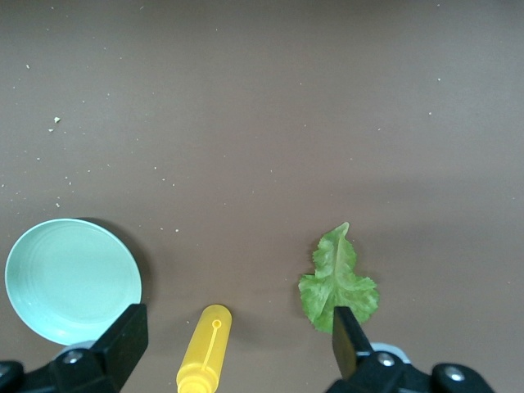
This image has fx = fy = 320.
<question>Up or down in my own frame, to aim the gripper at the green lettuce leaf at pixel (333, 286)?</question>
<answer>down</answer>
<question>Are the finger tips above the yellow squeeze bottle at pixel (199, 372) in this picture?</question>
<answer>yes</answer>
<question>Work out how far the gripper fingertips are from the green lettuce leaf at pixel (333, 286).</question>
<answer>33.1 centimeters</answer>
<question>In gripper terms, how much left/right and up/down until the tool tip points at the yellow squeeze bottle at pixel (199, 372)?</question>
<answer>5.9 centimeters left, then 15.2 centimeters down</answer>
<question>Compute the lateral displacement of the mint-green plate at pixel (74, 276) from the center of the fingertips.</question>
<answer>27.3 centimeters left</answer>
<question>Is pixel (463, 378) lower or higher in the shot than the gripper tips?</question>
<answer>lower</answer>
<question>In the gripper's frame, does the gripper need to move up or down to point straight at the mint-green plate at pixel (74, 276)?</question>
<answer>down</answer>
